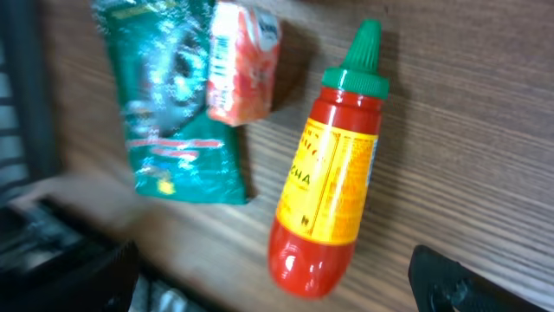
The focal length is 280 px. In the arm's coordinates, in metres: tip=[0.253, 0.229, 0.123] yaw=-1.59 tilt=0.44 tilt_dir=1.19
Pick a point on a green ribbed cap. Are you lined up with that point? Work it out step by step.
Green ribbed cap: at (355, 78)
Going straight down, the gripper lands at: (330, 179)
Gap right in the image ≈ 0.008 m
Gap up in the image ≈ 0.058 m
Image right, in the arm's axes = (cos(yaw), sin(yaw)) = (cos(-1.59), sin(-1.59)) = (-0.019, -1.000)
Image up, in the arm's axes = (-sin(yaw), cos(yaw)) = (1.000, -0.019)
Move = gap right × image right + gap up × image up = 0.008 × (-0.019, -1.000) + 0.058 × (1.000, -0.019) = (0.058, -0.009) m
New position = tip + move = (0.253, 0.229) + (0.058, -0.009) = (0.311, 0.220) m
Distance to move = √(0.058² + (-0.009)²) = 0.059 m
Lined up (within 0.02 m)? 0.059 ≥ 0.02, so no
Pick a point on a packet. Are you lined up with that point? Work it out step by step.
Packet: at (245, 39)
Going straight down, the gripper lands at: (330, 179)
Gap right in the image ≈ -0.055 m
Gap up in the image ≈ 0.080 m
Image right, in the arm's axes = (cos(yaw), sin(yaw)) = (cos(-1.59), sin(-1.59)) = (-0.019, -1.000)
Image up, in the arm's axes = (-sin(yaw), cos(yaw)) = (1.000, -0.019)
Move = gap right × image right + gap up × image up = -0.055 × (-0.019, -1.000) + 0.080 × (1.000, -0.019) = (0.081, 0.053) m
New position = tip + move = (0.253, 0.229) + (0.081, 0.053) = (0.334, 0.282) m
Distance to move = √(0.081² + 0.053²) = 0.097 m
Lined up (within 0.02 m)? 0.097 ≥ 0.02, so no
